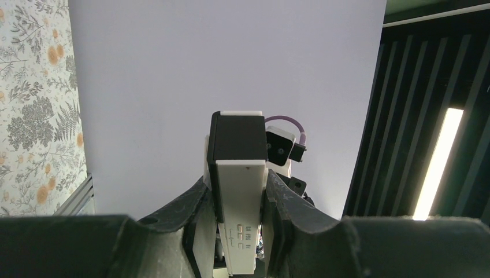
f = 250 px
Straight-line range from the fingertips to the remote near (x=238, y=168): six centimetres.
